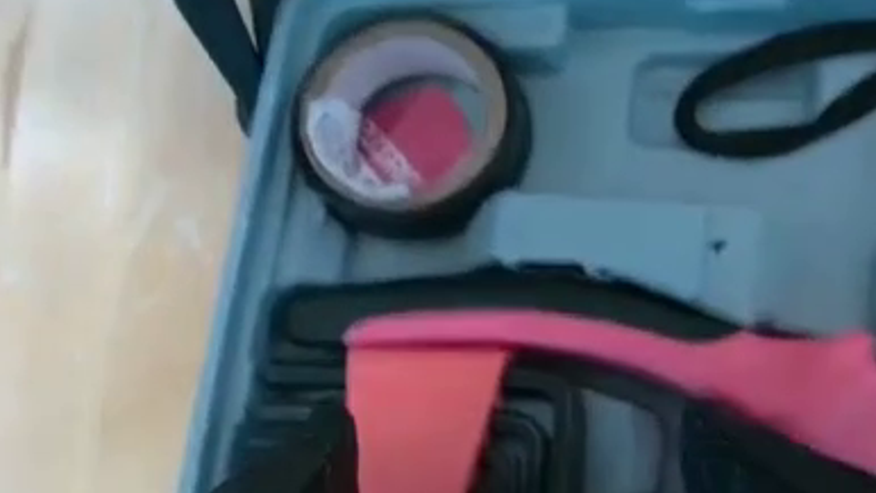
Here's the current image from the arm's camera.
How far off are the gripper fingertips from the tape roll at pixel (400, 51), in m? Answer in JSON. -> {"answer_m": 0.083}
